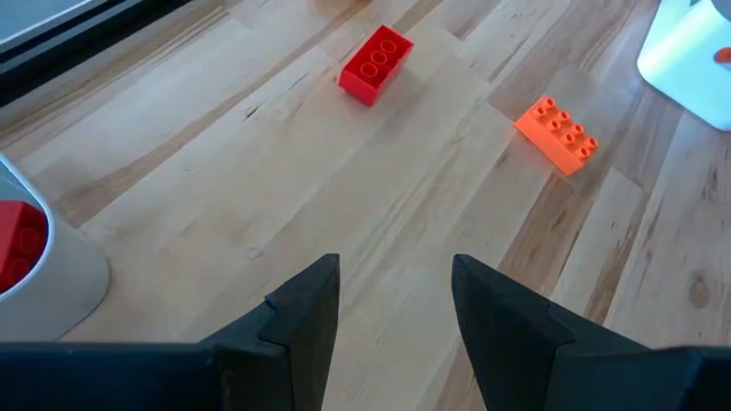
After an up-down flip of the picture, where would the red block seen at (371, 69) sit relative to the small orange rectangular plastic brick seen at (560, 137): right or left?
left

Suppose the picture is rotated 270 degrees clockwise. Is the small orange rectangular plastic brick seen at (560, 137) then in the bottom or top half?
top

Does a band rising from the image's bottom edge touch the small orange rectangular plastic brick seen at (560, 137) before it touches the red block seen at (371, 69)?
yes

Suppose a robot must pull the white bin seen at (54, 297), not push it, so it ends up further off-centre in the image. Which side of the white bin seen at (54, 297) should the gripper hold, right or left?
left

